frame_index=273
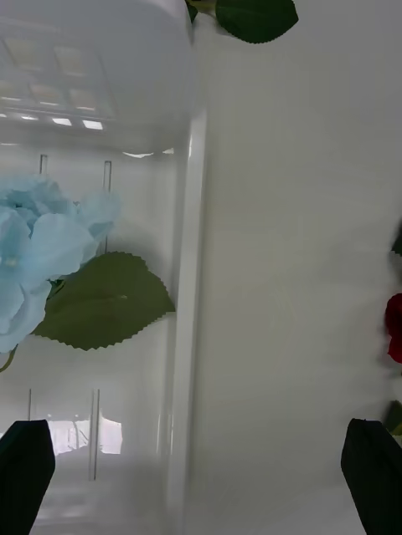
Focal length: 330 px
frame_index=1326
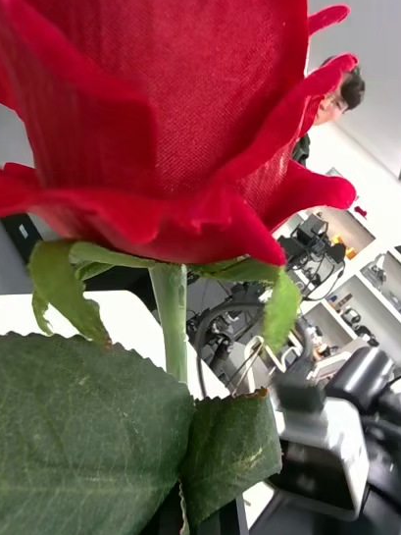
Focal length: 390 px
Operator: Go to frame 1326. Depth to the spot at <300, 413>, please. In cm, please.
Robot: 16.1 centimetres, roughly.
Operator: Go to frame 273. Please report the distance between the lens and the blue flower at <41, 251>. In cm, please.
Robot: Somewhere near 15.3 centimetres.
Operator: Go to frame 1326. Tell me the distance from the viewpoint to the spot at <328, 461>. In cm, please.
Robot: 15.0 centimetres, roughly.
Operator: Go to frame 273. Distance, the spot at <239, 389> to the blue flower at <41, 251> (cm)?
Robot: It comes to 20.6 centimetres.
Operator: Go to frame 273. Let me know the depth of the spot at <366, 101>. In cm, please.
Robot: The spot at <366, 101> sits about 29.6 centimetres away.
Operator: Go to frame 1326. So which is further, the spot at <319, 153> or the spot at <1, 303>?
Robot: The farther one is the spot at <319, 153>.
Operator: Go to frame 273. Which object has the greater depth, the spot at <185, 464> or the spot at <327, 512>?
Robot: That's the spot at <327, 512>.
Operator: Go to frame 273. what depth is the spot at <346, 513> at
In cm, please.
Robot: I'd estimate 30.4 centimetres.
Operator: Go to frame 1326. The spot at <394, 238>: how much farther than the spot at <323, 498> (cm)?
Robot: Estimated 491.6 centimetres.
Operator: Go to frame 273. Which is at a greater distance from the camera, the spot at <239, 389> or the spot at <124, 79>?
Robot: That would be the spot at <239, 389>.
